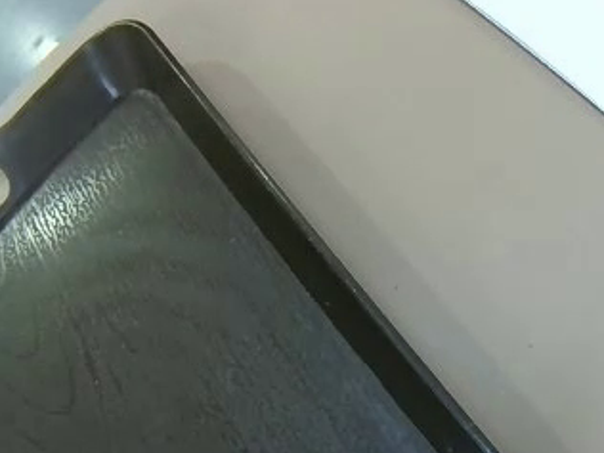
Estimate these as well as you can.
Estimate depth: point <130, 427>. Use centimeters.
27.0
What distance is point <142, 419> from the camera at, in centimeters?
26.9
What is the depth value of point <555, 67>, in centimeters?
25.7
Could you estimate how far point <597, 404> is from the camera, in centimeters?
21.9
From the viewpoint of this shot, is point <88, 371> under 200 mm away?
No
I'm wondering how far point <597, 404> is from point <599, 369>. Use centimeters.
1.2
